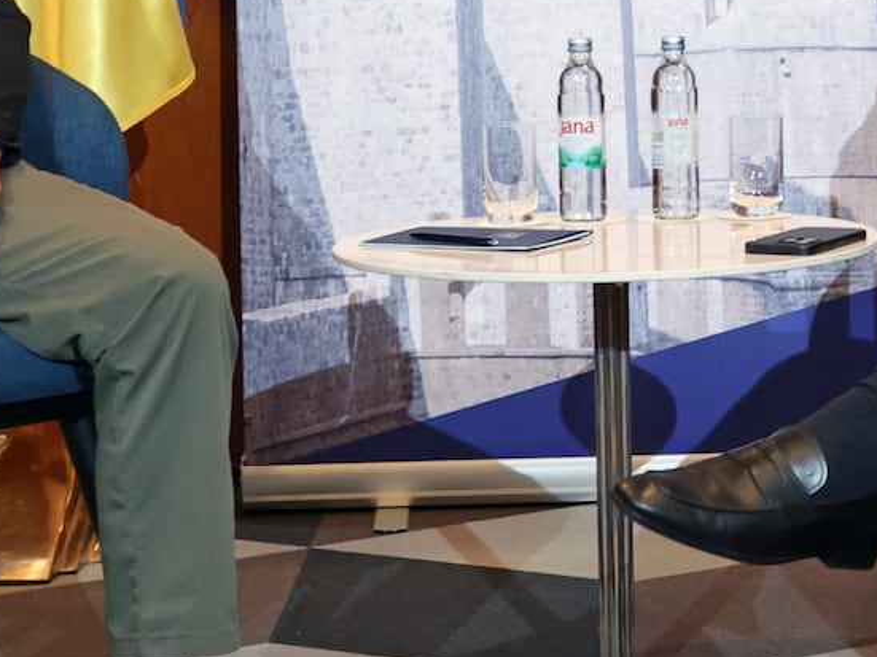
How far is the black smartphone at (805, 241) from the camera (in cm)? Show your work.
Edges: (747, 241), (863, 241)
Real span across the line of sight ≈ 13.2 cm
Span in pixels = 863 − 747 = 116 px
Focal length ≈ 2170 px
Distance = focal length × real span ÷ span in pixels = 2170 × 13.2 ÷ 116 = 246.9 cm
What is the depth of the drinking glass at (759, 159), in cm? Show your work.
Edges: (756, 115), (756, 216)
Real span across the line of sight ≈ 13.2 cm
Span in pixels = 216 − 115 = 101 px
Distance = focal length × real span ÷ span in pixels = 2170 × 13.2 ÷ 101 = 283.6 cm
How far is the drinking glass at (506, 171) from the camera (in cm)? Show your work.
Edges: (508, 121), (510, 222)
Real span across the line of sight ≈ 13.0 cm
Span in pixels = √((510 − 508)² + (222 − 121)²) = 101 px
Distance = focal length × real span ÷ span in pixels = 2170 × 13.0 ÷ 101 = 279.3 cm
